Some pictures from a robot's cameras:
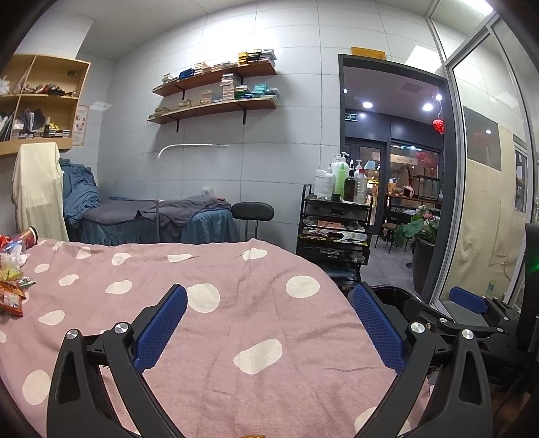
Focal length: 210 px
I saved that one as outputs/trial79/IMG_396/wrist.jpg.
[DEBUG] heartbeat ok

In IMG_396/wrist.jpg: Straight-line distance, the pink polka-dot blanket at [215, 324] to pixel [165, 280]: 157 mm.
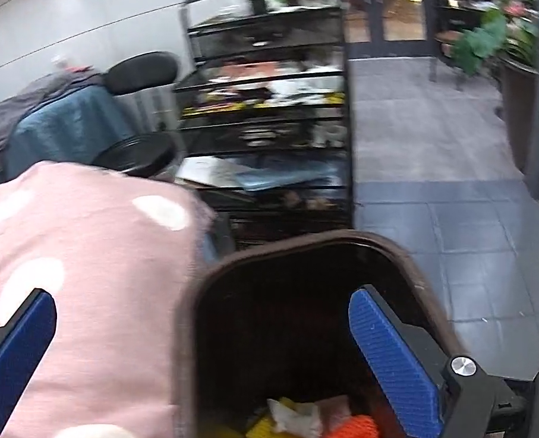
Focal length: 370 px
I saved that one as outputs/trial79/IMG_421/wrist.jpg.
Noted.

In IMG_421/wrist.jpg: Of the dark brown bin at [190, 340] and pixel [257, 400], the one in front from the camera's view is the dark brown bin at [190, 340].
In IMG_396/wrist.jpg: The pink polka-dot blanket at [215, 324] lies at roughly 315 mm from the camera.
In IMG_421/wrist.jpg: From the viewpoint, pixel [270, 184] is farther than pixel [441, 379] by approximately 671 mm.
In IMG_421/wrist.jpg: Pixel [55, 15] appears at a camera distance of 1194 mm.
